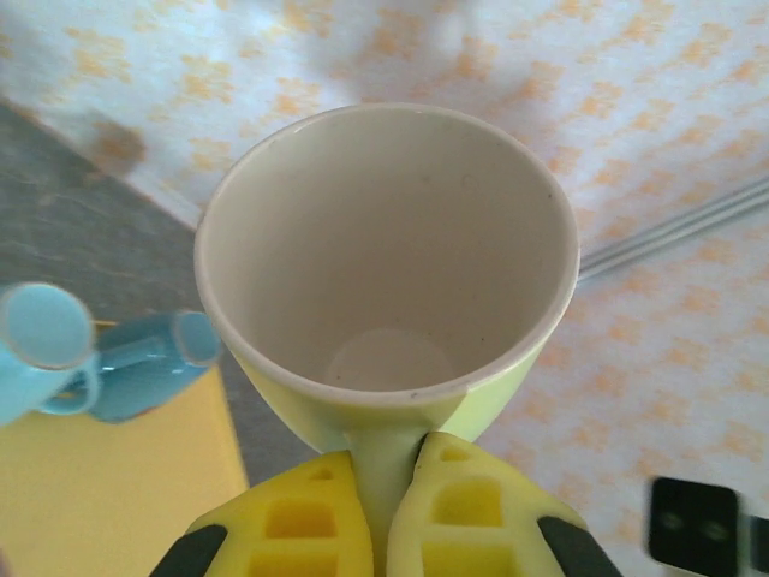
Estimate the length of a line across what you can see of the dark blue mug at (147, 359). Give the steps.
Actual size ≈ 7.1 cm
Endpoints: (132, 320), (164, 401)
Size in pixels = √((164 - 132)² + (401 - 320)²) = 87 px
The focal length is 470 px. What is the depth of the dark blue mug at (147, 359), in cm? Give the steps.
Depth = focal length · actual size / size in pixels = 470 · 7.1 / 87 = 38.4 cm
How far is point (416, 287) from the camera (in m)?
0.15
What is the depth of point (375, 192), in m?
0.13
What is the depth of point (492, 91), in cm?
55.4
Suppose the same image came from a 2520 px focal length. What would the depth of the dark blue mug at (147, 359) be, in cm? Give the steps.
Depth = focal length · actual size / size in pixels = 2520 · 7.1 / 87 = 205.7 cm
